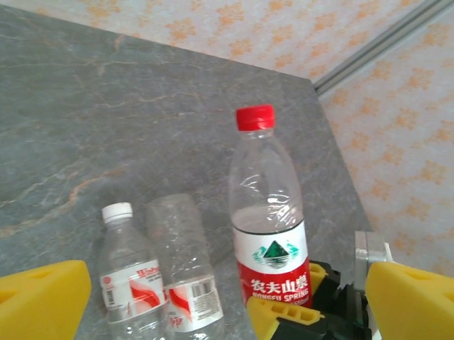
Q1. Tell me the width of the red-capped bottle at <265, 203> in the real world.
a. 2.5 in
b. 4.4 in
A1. a

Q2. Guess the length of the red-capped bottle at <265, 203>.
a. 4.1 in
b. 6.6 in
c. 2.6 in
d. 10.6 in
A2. b

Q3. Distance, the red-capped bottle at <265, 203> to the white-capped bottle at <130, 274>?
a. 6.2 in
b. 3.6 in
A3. a

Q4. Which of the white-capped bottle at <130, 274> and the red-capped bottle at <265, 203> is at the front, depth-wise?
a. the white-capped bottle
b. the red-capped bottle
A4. b

